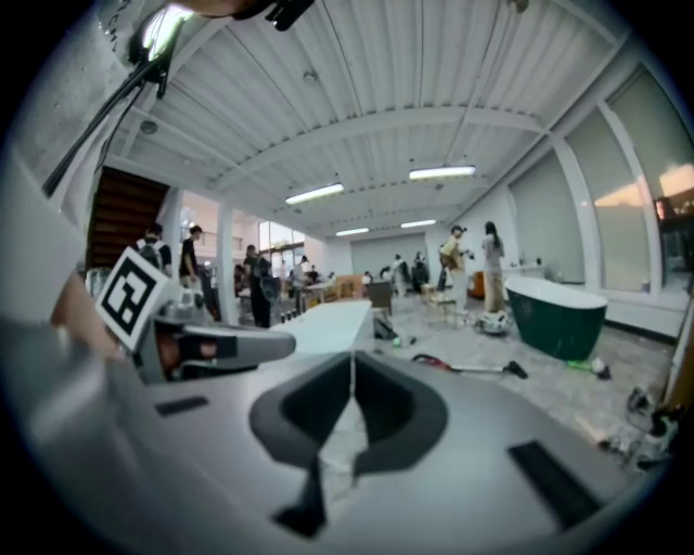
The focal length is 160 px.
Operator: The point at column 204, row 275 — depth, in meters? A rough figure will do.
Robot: That's 2.41 meters.
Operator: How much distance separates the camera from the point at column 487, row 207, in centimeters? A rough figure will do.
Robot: It's about 338 centimeters away.
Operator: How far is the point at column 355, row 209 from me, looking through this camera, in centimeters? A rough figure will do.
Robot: Somewhere near 469 centimeters.
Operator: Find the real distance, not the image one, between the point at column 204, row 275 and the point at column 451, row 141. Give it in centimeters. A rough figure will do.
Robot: My estimate is 491 centimeters.
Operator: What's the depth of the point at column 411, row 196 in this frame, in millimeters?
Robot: Maybe 4028 millimeters.
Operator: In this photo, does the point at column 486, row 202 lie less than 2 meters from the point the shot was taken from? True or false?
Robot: False
